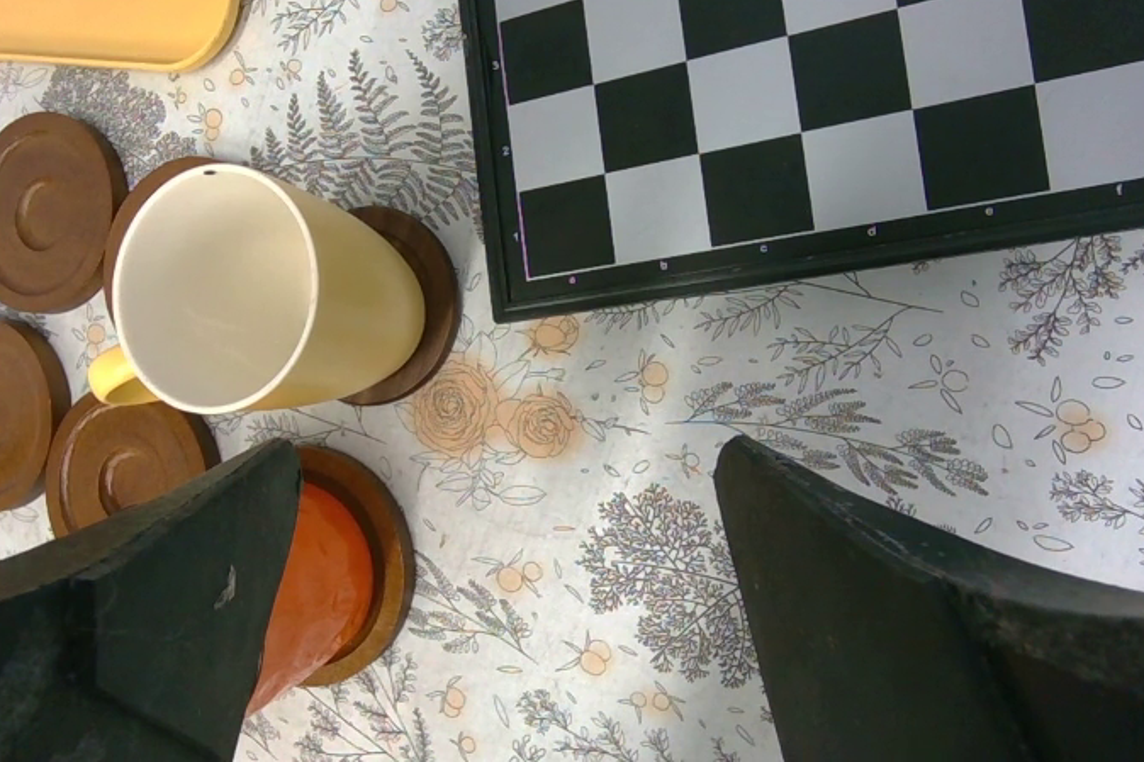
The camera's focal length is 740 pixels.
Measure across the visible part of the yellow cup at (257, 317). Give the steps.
Physical span ≈ 7.6 cm
Edges: (212, 414), (313, 198)
Apparent span = √((313 − 212)² + (414 − 198)²) = 238 px
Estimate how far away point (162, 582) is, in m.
0.09
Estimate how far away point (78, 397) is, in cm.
39.7
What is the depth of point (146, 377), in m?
0.24
